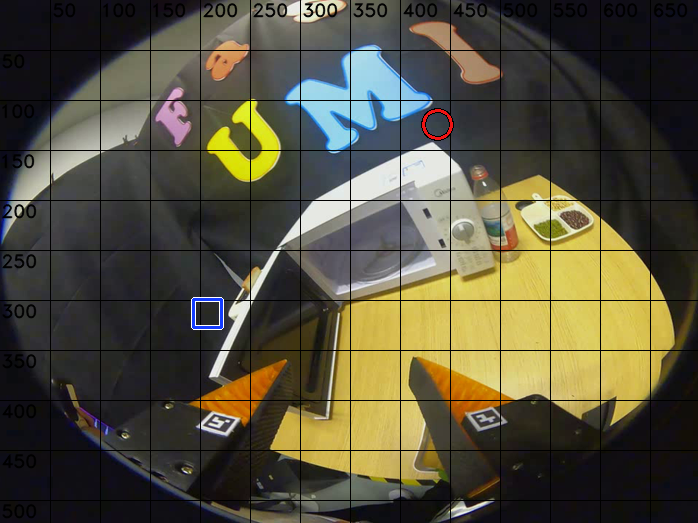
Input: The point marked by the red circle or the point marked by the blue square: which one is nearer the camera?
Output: the point marked by the red circle
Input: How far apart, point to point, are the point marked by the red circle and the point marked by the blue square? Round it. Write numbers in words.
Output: one hundred twenty-two centimetres
